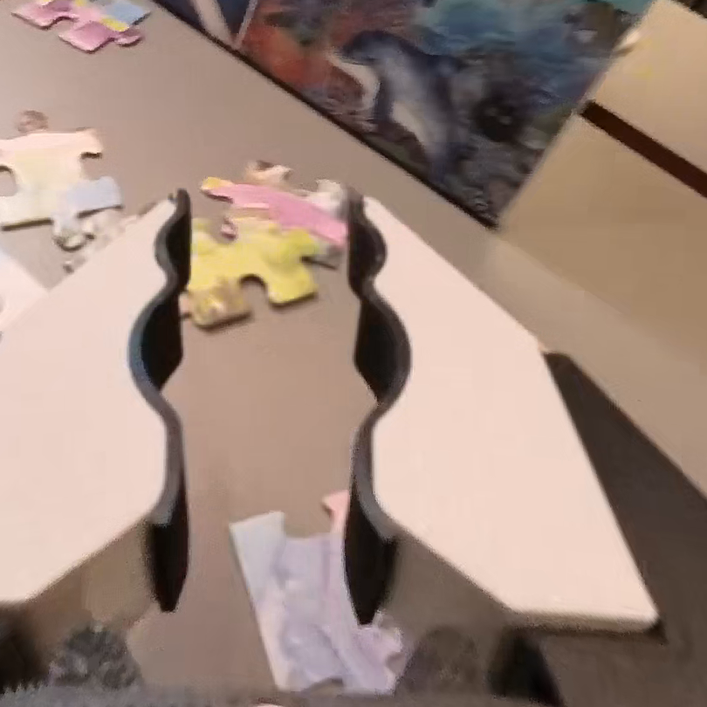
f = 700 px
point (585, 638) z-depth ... 2.7 inches
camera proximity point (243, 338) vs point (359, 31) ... Point (243, 338)
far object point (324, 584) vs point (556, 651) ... Point (324, 584)
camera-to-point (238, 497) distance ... 8.4 inches
